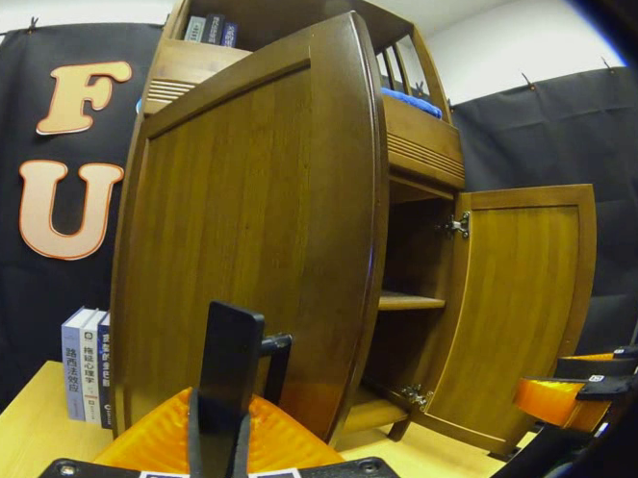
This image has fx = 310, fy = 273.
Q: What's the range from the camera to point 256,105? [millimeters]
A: 178 mm
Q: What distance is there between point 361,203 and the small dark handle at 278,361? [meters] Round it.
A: 0.09 m
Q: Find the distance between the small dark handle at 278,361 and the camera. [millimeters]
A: 137 mm
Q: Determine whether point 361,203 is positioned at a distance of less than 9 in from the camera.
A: yes
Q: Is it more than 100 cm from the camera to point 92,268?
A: no
